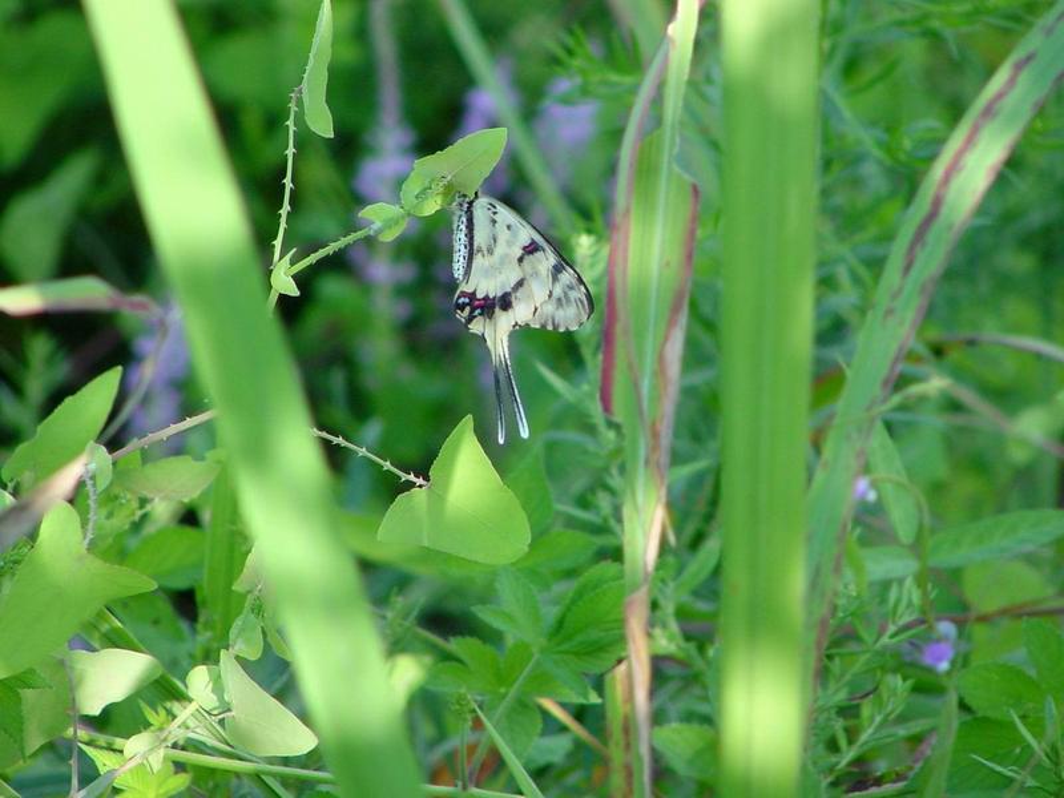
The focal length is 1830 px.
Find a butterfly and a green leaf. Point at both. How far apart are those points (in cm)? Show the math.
Butterfly: at (510, 287), depth ≈ 43.5 cm
Green leaf: at (460, 507), depth ≈ 37.5 cm
Gap in the image plane ≈ 4.9 cm
Depth gap = 43.5 − 37.5 = 6.0 cm
Total distance = √(gap in the image plane² + depth gap²) = √(4.9² + 6.0²) = 7.7 cm
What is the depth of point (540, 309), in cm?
43.1
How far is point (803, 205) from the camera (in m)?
0.339
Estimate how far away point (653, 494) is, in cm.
39.5
